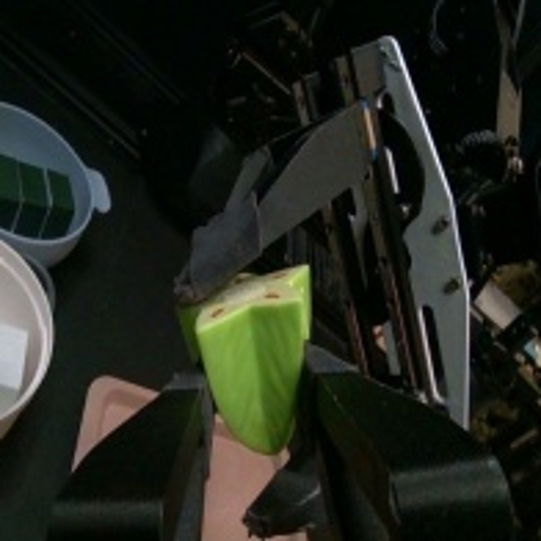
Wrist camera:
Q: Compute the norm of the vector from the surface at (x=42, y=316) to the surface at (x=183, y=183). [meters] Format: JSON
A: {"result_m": 0.252}
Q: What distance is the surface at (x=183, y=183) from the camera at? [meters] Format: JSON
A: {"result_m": 0.520}
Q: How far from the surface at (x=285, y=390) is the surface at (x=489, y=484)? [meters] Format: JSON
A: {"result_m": 0.054}
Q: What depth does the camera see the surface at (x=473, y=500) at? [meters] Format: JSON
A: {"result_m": 0.072}
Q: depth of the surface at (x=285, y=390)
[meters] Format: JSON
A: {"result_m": 0.116}
